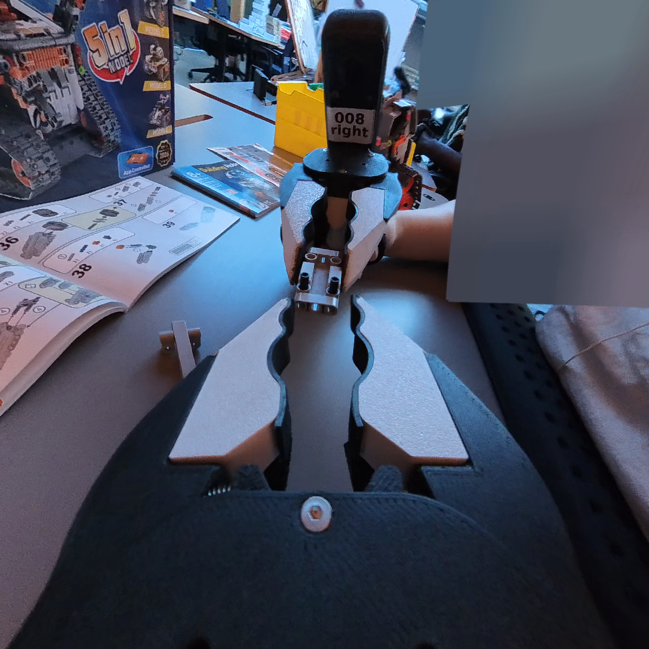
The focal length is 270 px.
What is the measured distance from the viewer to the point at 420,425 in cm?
7.0

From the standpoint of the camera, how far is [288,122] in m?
0.54

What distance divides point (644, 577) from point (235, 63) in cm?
607.1

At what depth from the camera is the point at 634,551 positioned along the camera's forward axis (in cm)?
16.5

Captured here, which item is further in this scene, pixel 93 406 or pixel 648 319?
pixel 648 319

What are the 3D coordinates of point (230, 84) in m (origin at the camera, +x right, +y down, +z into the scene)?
(-0.322, -0.819, 0.929)

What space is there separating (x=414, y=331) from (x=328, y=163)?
0.18m

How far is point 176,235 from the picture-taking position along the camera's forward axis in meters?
0.26

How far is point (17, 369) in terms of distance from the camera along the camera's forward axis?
133 millimetres

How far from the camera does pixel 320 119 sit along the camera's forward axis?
0.52 meters

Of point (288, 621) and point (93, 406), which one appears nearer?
point (288, 621)

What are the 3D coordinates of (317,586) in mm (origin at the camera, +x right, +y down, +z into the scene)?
(-1, 40, 42)

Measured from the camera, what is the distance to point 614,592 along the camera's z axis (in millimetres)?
145

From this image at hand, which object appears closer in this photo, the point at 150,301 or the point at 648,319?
the point at 150,301

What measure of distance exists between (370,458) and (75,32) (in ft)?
1.13

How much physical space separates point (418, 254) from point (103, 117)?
14.13 inches

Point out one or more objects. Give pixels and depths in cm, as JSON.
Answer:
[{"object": "upright printed box", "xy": [88, 88], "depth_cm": 22.3}]

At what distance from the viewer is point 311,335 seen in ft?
0.77
